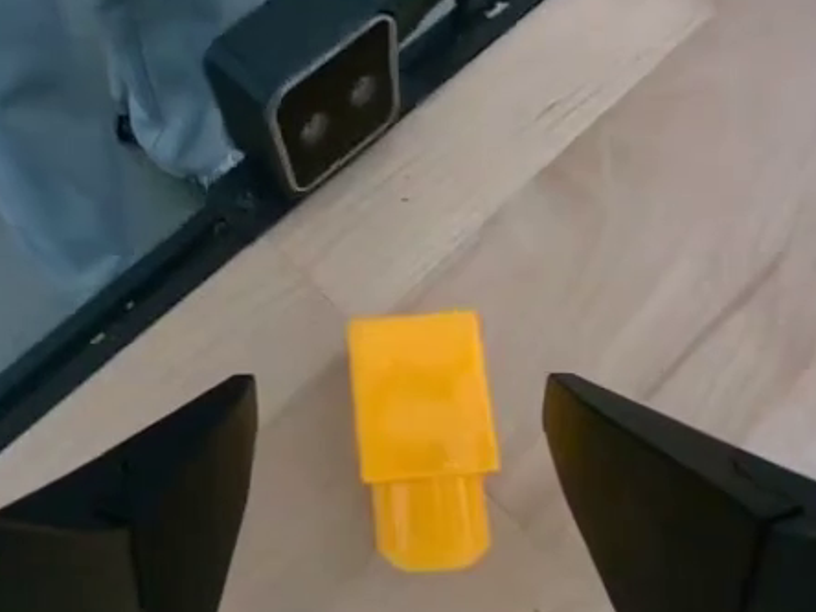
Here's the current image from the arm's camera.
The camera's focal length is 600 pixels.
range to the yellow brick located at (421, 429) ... 13.3 centimetres.
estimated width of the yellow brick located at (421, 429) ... 3.1 centimetres.
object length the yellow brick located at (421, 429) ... 5.6 centimetres.
